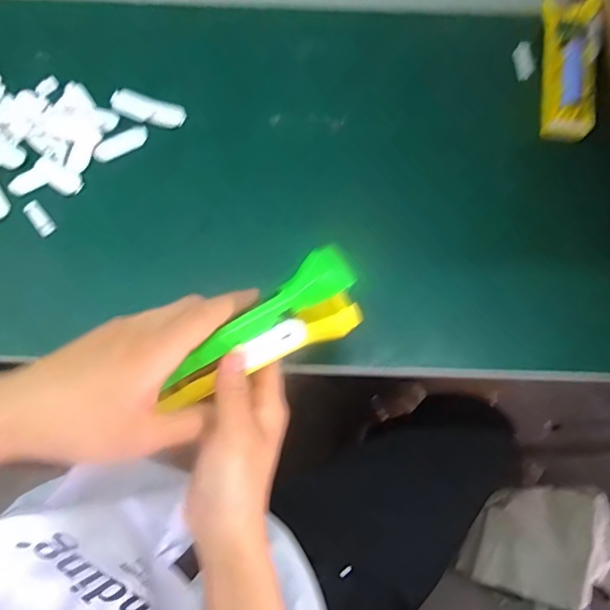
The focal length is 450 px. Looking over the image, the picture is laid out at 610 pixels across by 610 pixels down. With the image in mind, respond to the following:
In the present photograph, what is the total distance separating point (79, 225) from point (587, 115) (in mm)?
499

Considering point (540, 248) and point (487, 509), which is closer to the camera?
point (540, 248)

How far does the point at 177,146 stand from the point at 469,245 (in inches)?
12.26

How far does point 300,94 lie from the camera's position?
46.9 centimetres

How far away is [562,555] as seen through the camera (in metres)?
0.83

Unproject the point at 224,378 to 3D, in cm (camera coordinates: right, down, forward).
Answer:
(-5.0, 4.6, 28.3)

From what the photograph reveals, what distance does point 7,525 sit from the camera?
0.28 m

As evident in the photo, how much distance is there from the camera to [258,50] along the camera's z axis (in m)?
0.48

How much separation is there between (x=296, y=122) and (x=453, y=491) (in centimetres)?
45.0

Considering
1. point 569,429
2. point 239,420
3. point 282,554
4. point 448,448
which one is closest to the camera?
point 239,420

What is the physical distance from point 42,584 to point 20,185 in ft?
1.14

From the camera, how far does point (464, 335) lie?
18.00 inches

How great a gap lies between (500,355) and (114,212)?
0.40m

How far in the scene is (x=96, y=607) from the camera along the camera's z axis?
26.7 cm

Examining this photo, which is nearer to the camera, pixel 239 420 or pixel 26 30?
pixel 239 420

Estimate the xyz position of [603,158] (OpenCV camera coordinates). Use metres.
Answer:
(0.294, -0.144, 0.443)

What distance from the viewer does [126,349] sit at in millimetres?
259

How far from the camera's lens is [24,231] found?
42.6cm

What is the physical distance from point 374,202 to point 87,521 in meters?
0.38

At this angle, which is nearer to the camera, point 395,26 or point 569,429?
point 395,26

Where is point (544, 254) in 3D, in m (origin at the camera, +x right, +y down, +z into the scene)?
(0.237, -0.050, 0.443)

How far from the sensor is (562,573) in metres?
0.81

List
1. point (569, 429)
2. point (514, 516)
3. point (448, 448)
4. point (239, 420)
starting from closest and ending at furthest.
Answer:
point (239, 420), point (448, 448), point (569, 429), point (514, 516)
